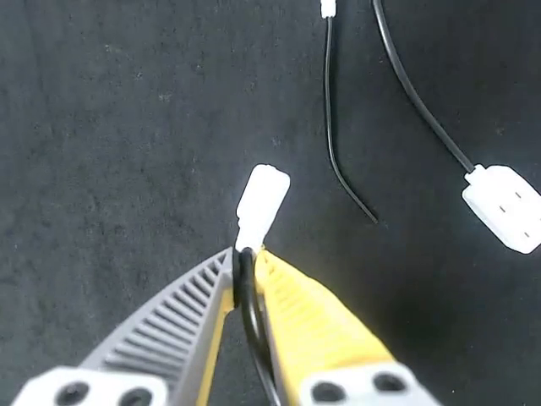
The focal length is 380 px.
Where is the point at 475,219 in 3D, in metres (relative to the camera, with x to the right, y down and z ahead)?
(0.136, 0.014, 0.246)

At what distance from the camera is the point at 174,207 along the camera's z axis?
0.24 m

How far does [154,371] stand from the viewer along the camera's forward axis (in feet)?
0.26

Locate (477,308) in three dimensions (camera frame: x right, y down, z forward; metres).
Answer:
(0.145, 0.074, 0.260)

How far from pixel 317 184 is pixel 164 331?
16.5 centimetres

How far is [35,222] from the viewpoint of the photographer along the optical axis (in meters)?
0.24

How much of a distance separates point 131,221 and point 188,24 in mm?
122

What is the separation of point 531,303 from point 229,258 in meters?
0.24

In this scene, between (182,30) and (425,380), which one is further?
(425,380)

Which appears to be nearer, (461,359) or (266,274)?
(266,274)

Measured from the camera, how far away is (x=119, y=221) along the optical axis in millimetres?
244

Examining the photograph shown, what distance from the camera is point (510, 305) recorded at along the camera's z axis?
0.26 m

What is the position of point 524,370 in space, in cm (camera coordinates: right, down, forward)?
(18.6, 12.2, 27.0)

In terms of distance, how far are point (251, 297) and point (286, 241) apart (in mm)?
125

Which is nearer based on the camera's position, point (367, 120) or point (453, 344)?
point (367, 120)

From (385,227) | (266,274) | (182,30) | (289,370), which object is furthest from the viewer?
(385,227)

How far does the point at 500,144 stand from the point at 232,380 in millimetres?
234

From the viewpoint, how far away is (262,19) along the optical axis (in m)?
0.22

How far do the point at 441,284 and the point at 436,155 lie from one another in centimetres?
8.6

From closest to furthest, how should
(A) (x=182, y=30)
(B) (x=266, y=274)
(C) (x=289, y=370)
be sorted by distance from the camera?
(C) (x=289, y=370), (B) (x=266, y=274), (A) (x=182, y=30)

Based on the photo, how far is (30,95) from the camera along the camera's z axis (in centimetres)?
22.7

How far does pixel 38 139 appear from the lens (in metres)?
0.23

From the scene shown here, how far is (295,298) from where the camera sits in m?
0.11
